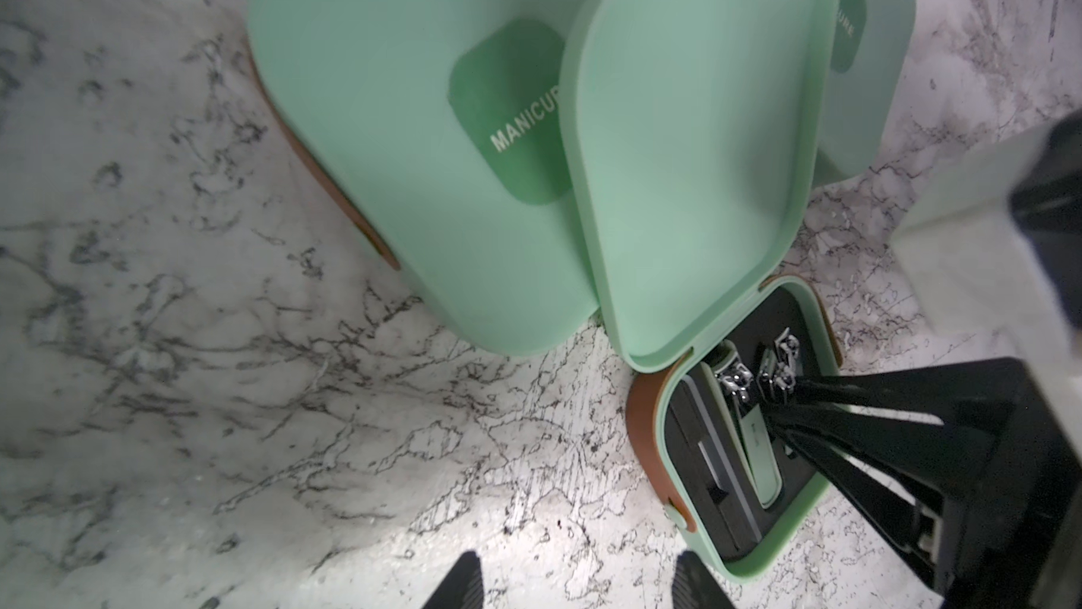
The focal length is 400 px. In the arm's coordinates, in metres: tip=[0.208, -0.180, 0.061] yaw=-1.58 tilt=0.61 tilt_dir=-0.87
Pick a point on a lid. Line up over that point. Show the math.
Lid: at (695, 68)
Spot straight below the gripper: (500, 487)
Gap right in the image ≈ 0.034 m
Gap up in the image ≈ 0.114 m
Image right, in the arm's axes = (cos(yaw), sin(yaw)) = (cos(-1.58), sin(-1.58)) = (-0.009, -1.000)
Image up, in the arm's axes = (-sin(yaw), cos(yaw)) = (1.000, -0.009)
Move = gap right × image right + gap up × image up = 0.034 × (-0.009, -1.000) + 0.114 × (1.000, -0.009) = (0.114, -0.035) m
Target = tip + move = (0.208, -0.180) + (0.114, -0.035) = (0.322, -0.215) m
Length of the move = √(0.114² + (-0.035)²) = 0.119 m
Lined up already (within 0.02 m)? 0.119 ≥ 0.02, so no
